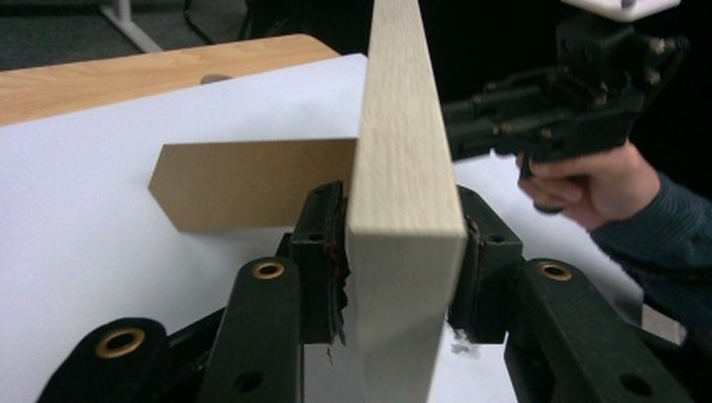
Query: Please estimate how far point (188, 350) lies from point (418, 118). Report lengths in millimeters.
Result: 69
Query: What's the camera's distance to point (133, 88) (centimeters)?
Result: 37.5
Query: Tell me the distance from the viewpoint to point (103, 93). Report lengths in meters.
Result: 0.355
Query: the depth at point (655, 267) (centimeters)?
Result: 28.0
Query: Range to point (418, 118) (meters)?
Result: 0.089
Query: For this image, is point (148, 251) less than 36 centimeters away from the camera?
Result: Yes.
